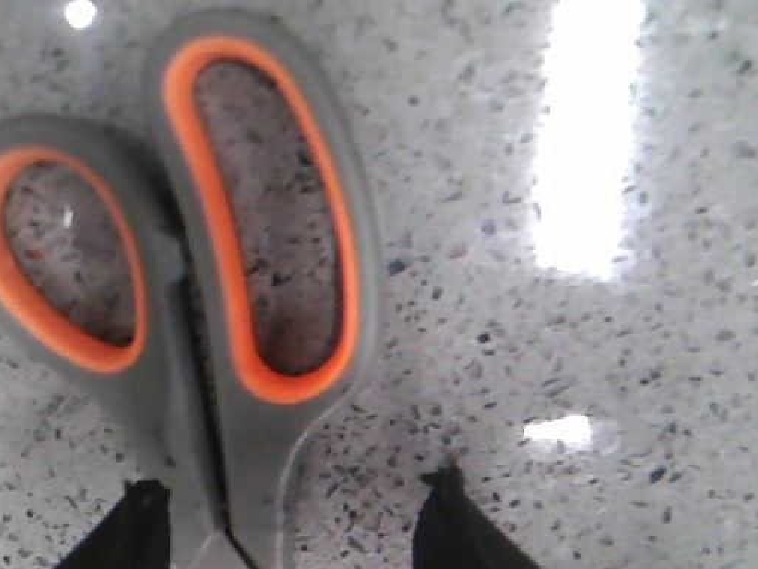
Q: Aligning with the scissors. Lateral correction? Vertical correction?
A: left: 13 millimeters and up: 1 millimeter
